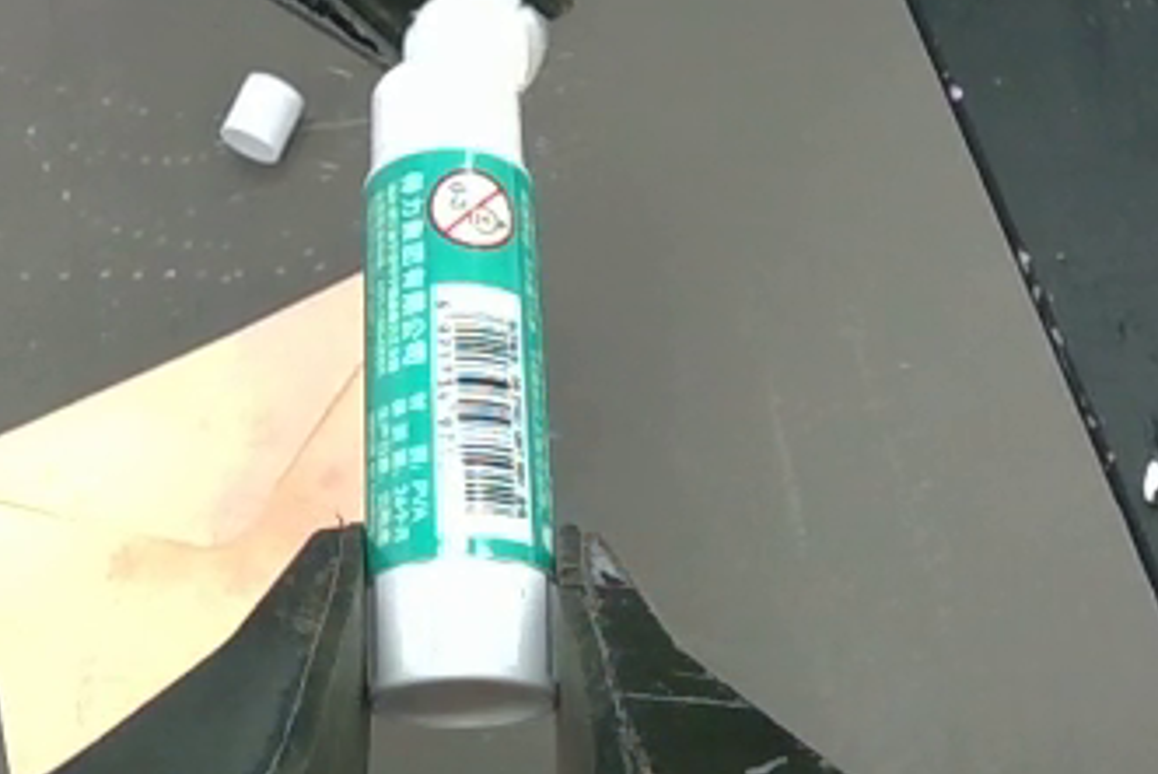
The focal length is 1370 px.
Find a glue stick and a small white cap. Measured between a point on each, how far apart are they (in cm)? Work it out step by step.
Glue stick: at (456, 355), depth ≈ 13.8 cm
Small white cap: at (481, 26), depth ≈ 16.0 cm
Offset in the image plane ≈ 3.9 cm
Depth offset = 16.0 - 13.8 = 2.2 cm
Straight-line distance = √(offset in the image plane² + depth offset²) = √(3.9² + 2.2²) = 4.5 cm
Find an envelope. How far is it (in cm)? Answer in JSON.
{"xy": [138, 513], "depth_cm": 40.1}
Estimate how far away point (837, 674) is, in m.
0.33
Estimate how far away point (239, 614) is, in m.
0.38
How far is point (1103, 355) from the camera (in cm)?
33.5
